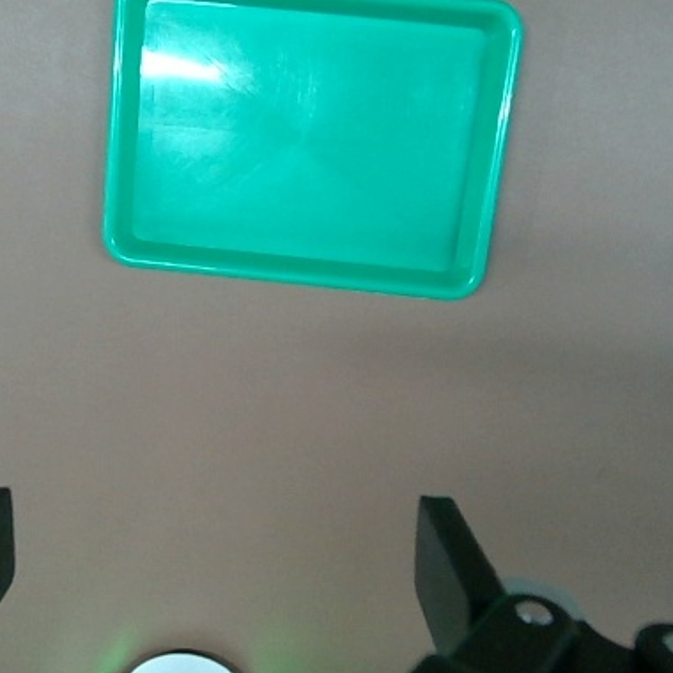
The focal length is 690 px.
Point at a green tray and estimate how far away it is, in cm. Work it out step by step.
Pixel: (307, 130)
Endpoints: (109, 113), (503, 153)
Apparent span = √((503 - 109)² + (153 - 113)²) = 396 px
Actual span ≈ 34.0 cm
Distance = focal length · actual span / apparent span = 690 · 34.0 / 396 = 59.2 cm
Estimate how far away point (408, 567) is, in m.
0.689
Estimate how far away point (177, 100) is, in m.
0.606
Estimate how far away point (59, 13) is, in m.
0.595
